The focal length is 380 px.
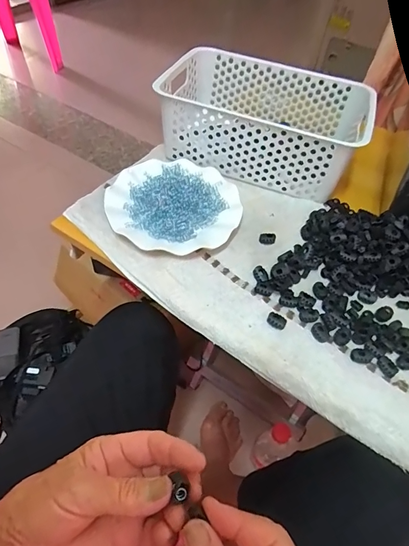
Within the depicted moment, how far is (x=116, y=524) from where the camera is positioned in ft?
0.824

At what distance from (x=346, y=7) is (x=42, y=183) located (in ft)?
5.323

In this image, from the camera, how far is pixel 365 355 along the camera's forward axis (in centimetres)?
41.4

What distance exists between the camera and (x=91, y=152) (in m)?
1.549

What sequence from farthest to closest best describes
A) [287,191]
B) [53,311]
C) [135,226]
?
[53,311]
[287,191]
[135,226]

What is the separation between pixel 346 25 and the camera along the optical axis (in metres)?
1.766

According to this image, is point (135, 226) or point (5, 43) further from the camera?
point (5, 43)

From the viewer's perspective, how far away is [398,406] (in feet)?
1.275

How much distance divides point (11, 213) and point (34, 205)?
4.24 inches

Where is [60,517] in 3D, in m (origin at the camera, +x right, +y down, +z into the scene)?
(-0.086, 0.145, 0.228)

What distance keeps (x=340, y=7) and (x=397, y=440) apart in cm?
207.0

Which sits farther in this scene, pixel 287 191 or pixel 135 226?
pixel 287 191

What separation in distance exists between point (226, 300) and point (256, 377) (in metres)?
0.549

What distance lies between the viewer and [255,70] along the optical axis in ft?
2.111

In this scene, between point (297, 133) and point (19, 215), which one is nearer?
point (297, 133)

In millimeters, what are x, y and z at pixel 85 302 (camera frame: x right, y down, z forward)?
(-267, 67, 859)

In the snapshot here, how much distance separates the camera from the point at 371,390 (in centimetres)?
39.8

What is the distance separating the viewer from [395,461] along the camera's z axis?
0.370 m

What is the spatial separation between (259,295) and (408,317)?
0.595 ft

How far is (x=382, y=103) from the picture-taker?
2.990 feet

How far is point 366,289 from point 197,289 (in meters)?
0.209

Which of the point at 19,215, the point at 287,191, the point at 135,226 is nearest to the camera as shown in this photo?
the point at 135,226

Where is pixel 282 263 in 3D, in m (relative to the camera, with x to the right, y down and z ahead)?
(0.100, -0.013, 0.487)
